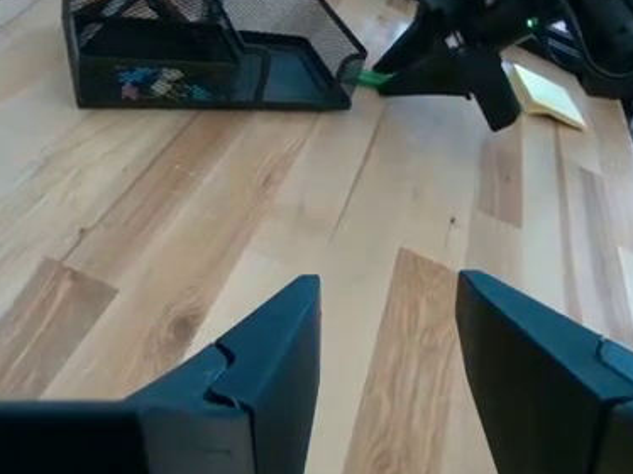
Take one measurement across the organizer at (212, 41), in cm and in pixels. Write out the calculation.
Actual span ~ 21.4 cm
Edge pixels: (64, 1), (328, 3)
Apparent span = sqrt((328 - 64)**2 + (3 - 1)**2) = 264 px
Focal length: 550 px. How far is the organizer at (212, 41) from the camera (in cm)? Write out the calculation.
Depth = focal length * actual span / apparent span = 550 * 21.4 / 264 = 44.6 cm
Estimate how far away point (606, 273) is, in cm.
41.9
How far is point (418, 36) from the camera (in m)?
0.474
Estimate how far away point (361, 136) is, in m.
0.438
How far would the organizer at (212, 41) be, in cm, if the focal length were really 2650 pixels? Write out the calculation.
Depth = focal length * actual span / apparent span = 2650 * 21.4 / 264 = 214.8 cm
